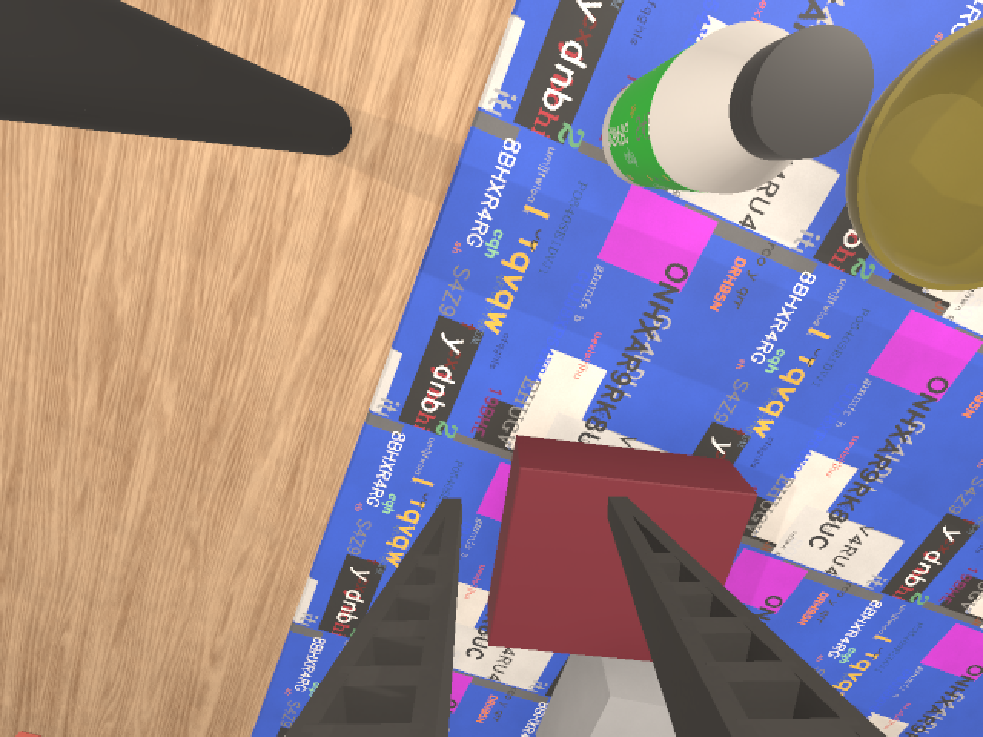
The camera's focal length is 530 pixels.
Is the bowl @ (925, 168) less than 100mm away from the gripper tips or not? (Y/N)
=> N.
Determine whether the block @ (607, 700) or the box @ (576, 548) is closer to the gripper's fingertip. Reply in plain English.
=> Measured against the block @ (607, 700) and the box @ (576, 548), the gripper tips sit closer to the box.
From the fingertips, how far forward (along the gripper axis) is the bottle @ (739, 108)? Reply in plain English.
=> Only counting the approach direction, the bottle @ (739, 108) is forward of the fingertip plane by 49mm.
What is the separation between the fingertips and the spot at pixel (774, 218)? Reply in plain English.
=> The spot at pixel (774, 218) sits 230mm from the gripper's fingertips.
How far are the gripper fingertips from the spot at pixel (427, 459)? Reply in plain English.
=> The Euclidean distance from the gripper fingertips to the spot at pixel (427, 459) is 206mm.
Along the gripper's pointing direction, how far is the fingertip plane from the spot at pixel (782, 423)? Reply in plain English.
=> The gripper's remaining advance to be level with the spot at pixel (782, 423) is 182mm.
